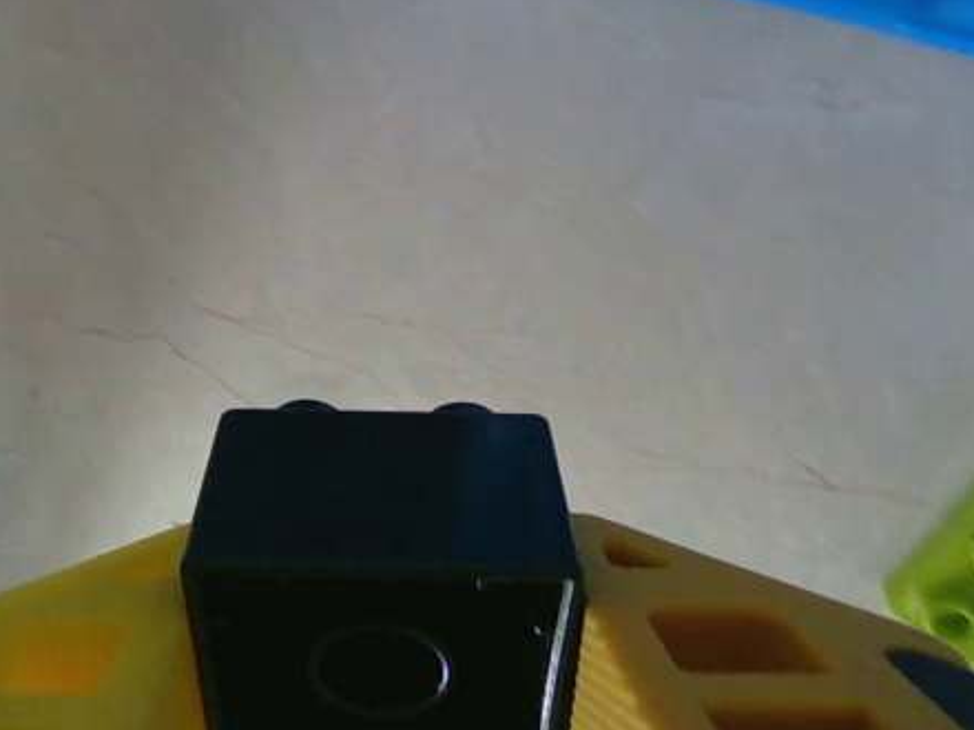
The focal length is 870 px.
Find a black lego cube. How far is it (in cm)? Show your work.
Position in the image: (384, 578)
Edges: (184, 585), (581, 585)
Size in pixels = 581 − 184 = 397 px
Real size ≈ 3.2 cm
Depth = focal length × real size ÷ size in pixels = 870 × 3.2 ÷ 397 = 7.0 cm
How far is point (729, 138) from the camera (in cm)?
17.3
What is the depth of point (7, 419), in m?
0.272
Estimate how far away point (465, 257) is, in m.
0.201
